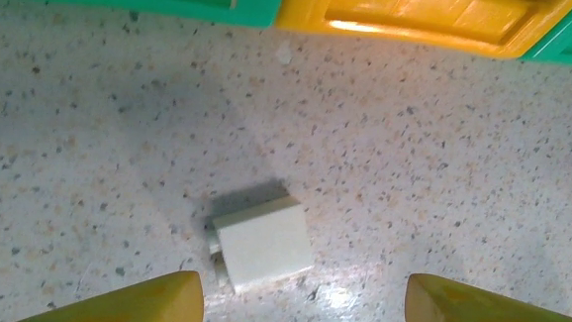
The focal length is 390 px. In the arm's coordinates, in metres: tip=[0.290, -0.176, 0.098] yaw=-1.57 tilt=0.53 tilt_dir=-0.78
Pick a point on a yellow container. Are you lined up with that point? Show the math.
Yellow container: at (432, 6)
Going straight down, the gripper lands at: (236, 215)
Gap right in the picture ≈ 0.071 m
Gap up in the picture ≈ 0.085 m
Picture right, in the arm's axes = (cos(yaw), sin(yaw)) = (cos(-1.57), sin(-1.57)) = (0.001, -1.000)
Picture up, in the arm's axes = (-sin(yaw), cos(yaw)) = (1.000, 0.001)
Move = gap right × picture right + gap up × picture up = 0.071 × (0.001, -1.000) + 0.085 × (1.000, 0.001) = (0.085, -0.071) m
New position = tip + move = (0.290, -0.176) + (0.085, -0.071) = (0.375, -0.247) m
Length of the move = √(0.085² + (-0.071)²) = 0.111 m
Lined up (within 0.02 m)? 0.111 ≥ 0.02, so no
